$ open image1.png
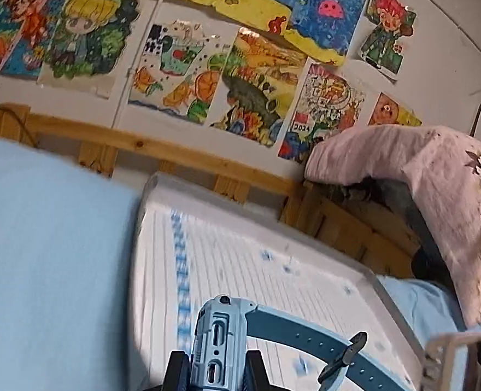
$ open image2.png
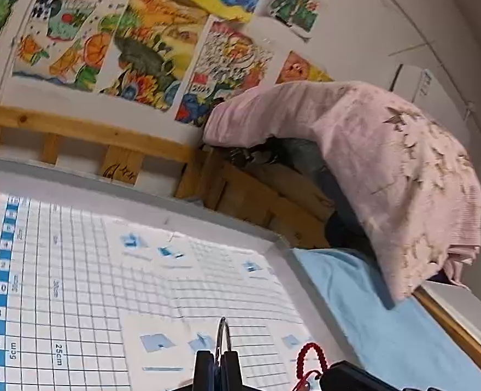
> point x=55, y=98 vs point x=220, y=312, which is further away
Point x=55, y=98.
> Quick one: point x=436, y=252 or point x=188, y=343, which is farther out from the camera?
Point x=436, y=252.
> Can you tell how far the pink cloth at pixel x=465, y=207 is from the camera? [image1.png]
Roughly 22.3 inches.
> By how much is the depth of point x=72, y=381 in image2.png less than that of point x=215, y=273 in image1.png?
6.1 inches.
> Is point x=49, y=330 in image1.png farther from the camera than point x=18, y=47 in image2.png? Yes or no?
No.
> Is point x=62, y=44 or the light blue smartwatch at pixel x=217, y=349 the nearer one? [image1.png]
The light blue smartwatch at pixel x=217, y=349.
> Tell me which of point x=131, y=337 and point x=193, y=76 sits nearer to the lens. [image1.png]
Point x=131, y=337.
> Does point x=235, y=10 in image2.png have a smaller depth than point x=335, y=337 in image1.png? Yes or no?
No.
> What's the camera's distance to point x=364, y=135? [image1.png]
Roughly 38.2 inches.
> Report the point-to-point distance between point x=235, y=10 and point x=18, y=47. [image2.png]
Roughly 27.0 inches.
